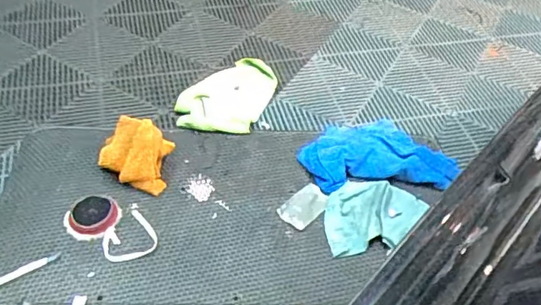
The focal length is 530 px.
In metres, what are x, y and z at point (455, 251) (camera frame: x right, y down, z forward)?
(0.165, 0.089, 0.474)

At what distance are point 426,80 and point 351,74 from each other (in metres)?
0.191

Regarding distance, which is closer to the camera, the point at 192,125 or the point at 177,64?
the point at 192,125

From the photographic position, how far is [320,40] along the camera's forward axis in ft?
4.623

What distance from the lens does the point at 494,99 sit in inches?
51.03

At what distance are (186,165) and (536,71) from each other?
932 millimetres

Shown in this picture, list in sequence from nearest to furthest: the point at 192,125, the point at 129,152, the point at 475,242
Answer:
the point at 475,242
the point at 129,152
the point at 192,125

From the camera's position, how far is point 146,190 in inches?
41.23

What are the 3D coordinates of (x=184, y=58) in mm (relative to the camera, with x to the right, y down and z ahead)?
(-217, -238, 1345)

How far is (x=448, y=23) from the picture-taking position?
1495mm

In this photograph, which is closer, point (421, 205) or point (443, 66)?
point (421, 205)

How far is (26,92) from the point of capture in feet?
4.103

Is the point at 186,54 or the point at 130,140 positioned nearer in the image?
the point at 130,140

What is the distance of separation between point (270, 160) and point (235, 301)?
0.327 metres

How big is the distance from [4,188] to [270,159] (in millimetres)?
535

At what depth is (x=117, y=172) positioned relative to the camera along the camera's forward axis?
1.051 m

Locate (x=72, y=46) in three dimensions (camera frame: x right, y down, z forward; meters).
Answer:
(-0.502, -0.268, 1.346)

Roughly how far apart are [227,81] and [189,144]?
0.723 ft

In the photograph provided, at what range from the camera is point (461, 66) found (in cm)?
139.1

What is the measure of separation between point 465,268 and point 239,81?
2.873 feet

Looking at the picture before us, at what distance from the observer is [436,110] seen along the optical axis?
1.270m

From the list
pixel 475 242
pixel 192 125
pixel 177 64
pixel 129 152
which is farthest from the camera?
pixel 177 64

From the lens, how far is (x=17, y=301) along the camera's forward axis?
2.925 ft
